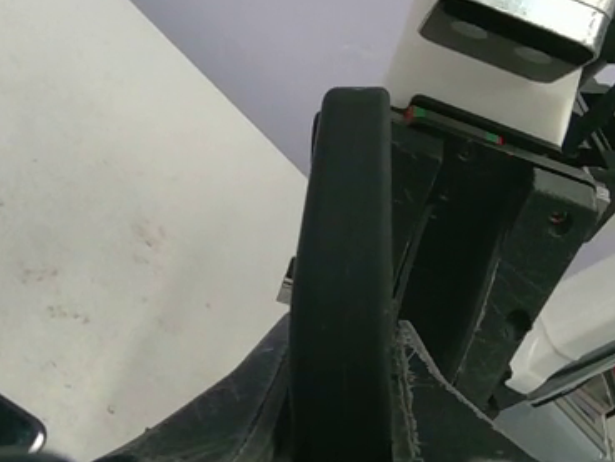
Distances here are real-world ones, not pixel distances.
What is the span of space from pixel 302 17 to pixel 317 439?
0.742m

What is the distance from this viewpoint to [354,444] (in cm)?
7.8

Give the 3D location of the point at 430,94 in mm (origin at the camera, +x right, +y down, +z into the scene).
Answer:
(36, -39, 207)

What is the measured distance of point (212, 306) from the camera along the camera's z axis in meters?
0.588

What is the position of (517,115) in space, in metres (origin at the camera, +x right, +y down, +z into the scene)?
(0.062, -0.034, 0.207)

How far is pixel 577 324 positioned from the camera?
1.711ft

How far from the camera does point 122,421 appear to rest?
467 mm

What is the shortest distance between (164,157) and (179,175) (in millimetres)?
21

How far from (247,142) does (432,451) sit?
0.696 metres

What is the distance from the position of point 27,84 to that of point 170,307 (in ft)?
0.672

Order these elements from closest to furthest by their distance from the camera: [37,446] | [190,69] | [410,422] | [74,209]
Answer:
1. [410,422]
2. [37,446]
3. [74,209]
4. [190,69]

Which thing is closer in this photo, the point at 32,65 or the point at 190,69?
the point at 32,65

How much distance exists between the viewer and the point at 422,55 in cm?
20.2

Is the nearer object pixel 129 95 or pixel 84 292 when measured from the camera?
pixel 84 292

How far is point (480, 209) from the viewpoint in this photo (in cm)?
21.3

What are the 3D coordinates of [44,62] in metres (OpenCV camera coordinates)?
(-0.209, -0.135, 0.603)

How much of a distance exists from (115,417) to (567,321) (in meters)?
0.326

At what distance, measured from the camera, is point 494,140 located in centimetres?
20.5

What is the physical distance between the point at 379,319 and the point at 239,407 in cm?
2.5

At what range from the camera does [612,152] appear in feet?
1.040

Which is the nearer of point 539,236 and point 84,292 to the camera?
point 539,236

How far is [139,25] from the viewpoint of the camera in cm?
73.6

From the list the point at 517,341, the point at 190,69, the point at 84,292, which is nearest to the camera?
the point at 517,341
